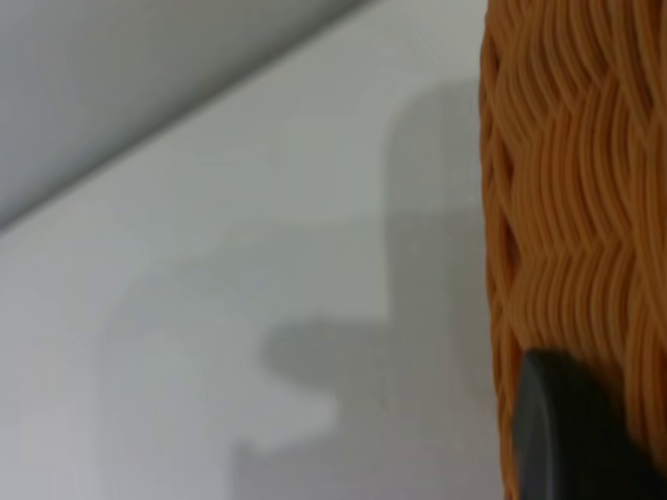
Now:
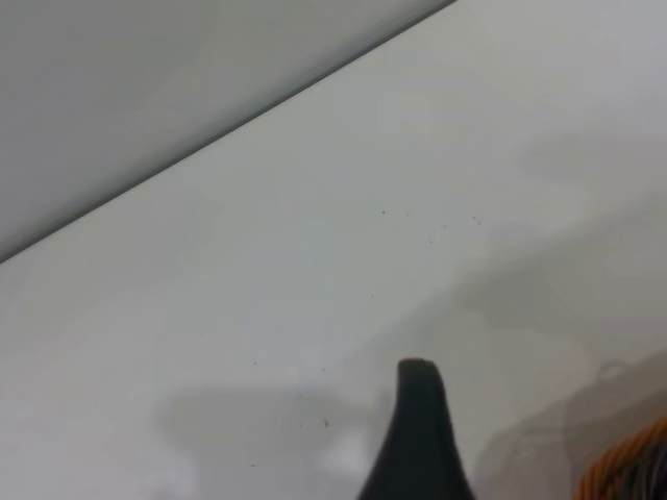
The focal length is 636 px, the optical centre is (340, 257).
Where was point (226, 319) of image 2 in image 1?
[260, 286]
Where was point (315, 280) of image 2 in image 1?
[363, 238]
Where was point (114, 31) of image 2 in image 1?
out of view
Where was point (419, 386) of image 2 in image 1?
on the gripper
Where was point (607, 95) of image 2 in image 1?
out of view
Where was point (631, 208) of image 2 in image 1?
out of view
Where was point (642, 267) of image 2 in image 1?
out of view
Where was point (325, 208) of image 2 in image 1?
[375, 150]
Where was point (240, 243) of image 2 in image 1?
[274, 196]
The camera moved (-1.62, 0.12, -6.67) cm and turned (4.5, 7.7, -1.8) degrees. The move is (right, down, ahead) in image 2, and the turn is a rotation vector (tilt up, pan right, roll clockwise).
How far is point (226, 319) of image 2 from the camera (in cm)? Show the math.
In image 1: (260, 286)
Lens distortion: small
Without the rotation = (260, 286) rotated by (-4.5, -7.7, 1.8) degrees = (169, 334)
Parallax in x = 169 - 226 = -57 px
Pixels from centre = 169 - 340 = -171 px
Depth = (focal length × move right - pixels from centre × move ahead) / parallax = (636 × (-1.62) - (-171) × (-6.67)) / (-57) = (-1030.32 - 1140.57) / (-57) = -2170.89 / (-57) = 38.1 cm
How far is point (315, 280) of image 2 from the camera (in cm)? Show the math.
In image 1: (363, 238)
Lens distortion: small
Without the rotation = (363, 238) rotated by (-4.5, -7.7, 1.8) degrees = (277, 287)
Parallax in x = 277 - 315 = -38 px
Pixels from centre = 277 - 340 = -63 px
Depth = (focal length × move right - pixels from centre × move ahead) / parallax = (636 × (-1.62) - (-63) × (-6.67)) / (-38) = (-1030.32 - 420.21) / (-38) = -1450.53 / (-38) = 38.2 cm
